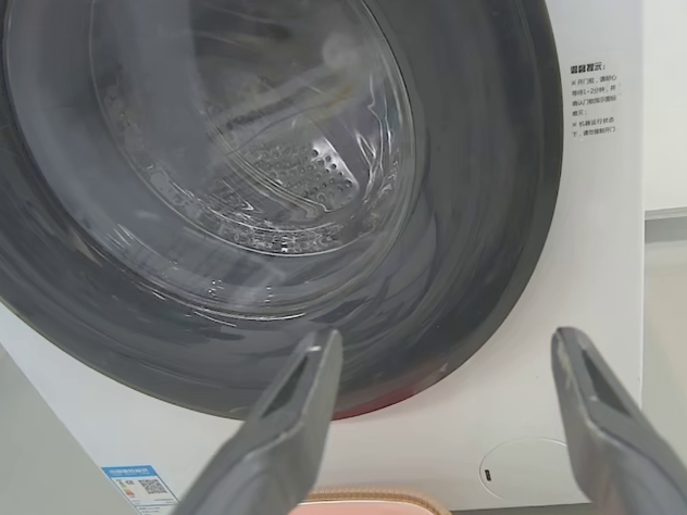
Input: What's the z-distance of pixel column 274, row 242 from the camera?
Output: 49.9 cm
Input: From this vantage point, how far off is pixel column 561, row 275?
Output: 41.3 cm
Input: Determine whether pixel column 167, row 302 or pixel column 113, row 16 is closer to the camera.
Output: pixel column 113, row 16
